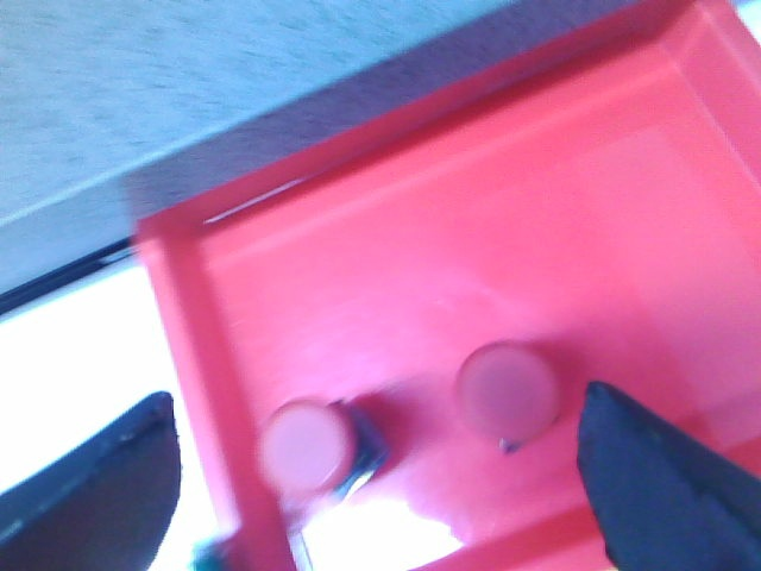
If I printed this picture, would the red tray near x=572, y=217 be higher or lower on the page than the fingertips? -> The red tray near x=572, y=217 is higher in the picture.
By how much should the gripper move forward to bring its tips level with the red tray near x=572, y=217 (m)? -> Something like 0.204m.
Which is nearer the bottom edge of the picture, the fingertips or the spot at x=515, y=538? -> The spot at x=515, y=538 is closer to the bottom edge than the fingertips.
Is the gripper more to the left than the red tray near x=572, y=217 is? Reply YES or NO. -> YES.
